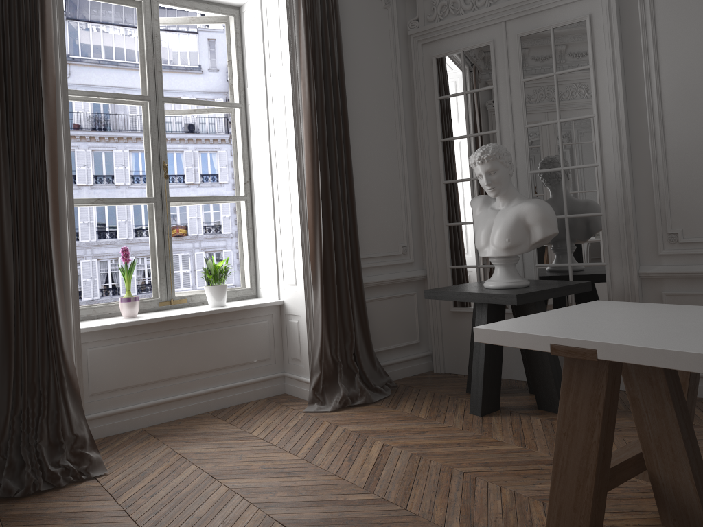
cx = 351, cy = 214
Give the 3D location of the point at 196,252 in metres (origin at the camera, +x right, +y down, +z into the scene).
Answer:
(-1.89, 0.47, 7.40)

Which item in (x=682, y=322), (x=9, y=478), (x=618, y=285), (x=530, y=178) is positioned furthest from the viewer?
(x=530, y=178)

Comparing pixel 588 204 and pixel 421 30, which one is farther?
pixel 421 30

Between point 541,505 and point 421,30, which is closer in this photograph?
point 541,505

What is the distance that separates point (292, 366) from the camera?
4440mm

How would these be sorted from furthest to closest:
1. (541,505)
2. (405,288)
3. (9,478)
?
(405,288)
(9,478)
(541,505)

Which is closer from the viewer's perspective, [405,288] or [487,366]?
[487,366]

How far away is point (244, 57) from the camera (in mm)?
4836

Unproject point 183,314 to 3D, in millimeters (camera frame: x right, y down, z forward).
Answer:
(-1119, 669, 4045)

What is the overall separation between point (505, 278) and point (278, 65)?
2.21m

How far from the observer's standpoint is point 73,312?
334 centimetres

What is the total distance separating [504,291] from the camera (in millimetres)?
3593

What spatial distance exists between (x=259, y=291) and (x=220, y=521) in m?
2.36

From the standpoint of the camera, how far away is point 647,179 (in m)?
3.94

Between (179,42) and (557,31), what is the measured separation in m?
4.87

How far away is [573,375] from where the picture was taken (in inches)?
85.4

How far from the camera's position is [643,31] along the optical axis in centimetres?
393

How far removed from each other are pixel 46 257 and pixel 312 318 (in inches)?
70.2

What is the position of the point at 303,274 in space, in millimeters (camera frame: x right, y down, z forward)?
(-336, 422, 4278)

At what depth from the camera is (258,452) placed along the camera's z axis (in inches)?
130

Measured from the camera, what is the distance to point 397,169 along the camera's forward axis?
4.87 m

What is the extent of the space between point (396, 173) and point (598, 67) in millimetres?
1658

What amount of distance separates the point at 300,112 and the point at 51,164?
170 cm
